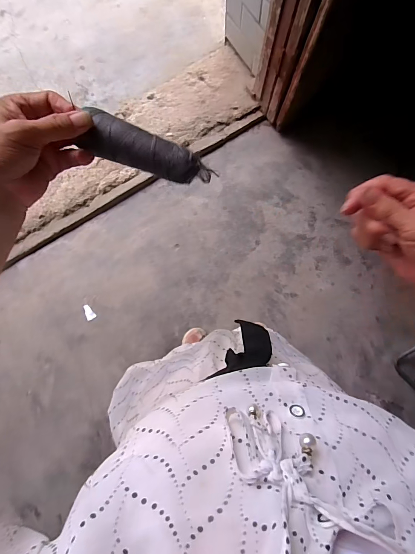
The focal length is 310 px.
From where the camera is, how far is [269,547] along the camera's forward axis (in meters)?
0.163

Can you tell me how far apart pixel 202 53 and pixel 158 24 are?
0.249 metres

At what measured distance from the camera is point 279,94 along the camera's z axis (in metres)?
1.117

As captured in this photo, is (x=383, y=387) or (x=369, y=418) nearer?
(x=369, y=418)

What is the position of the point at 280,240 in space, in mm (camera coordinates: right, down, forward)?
(301, -150, 1262)

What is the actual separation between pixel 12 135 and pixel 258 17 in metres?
1.193

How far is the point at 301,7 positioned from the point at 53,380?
1.475 meters

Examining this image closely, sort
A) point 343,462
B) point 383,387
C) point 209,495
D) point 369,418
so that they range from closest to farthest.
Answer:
point 209,495, point 343,462, point 369,418, point 383,387

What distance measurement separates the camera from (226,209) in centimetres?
126.4

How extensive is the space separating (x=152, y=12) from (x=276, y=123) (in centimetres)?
79.5

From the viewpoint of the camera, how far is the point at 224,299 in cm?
122.9

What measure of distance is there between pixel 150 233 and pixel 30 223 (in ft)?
1.499

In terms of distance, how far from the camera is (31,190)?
27.7 centimetres

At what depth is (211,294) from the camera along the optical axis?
1.229 m

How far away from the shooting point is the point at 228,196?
49.71 inches

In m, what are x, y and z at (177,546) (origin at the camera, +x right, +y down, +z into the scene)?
(-0.016, 0.143, 0.163)

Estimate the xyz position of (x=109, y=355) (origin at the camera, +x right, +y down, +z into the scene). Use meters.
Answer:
(-0.387, 0.310, 1.208)

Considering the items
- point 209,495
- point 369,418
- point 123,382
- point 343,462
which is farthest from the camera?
point 123,382

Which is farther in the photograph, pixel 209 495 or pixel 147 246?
pixel 147 246

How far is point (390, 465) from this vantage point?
0.223 m

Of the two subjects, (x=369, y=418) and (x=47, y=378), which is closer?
(x=369, y=418)

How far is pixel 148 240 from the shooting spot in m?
1.279

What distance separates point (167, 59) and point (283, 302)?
119.2cm
